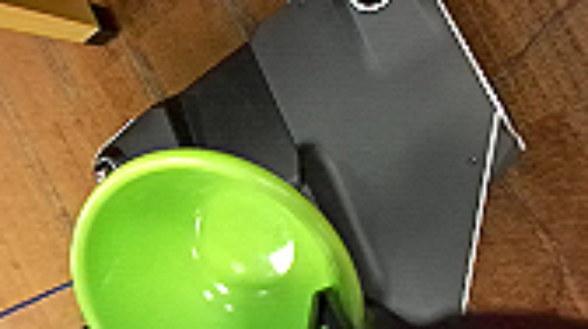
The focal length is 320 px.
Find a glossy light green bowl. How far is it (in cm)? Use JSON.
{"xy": [208, 250], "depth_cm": 16.7}
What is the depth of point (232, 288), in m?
0.165
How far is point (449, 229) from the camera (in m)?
0.362
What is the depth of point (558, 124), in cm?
57.9
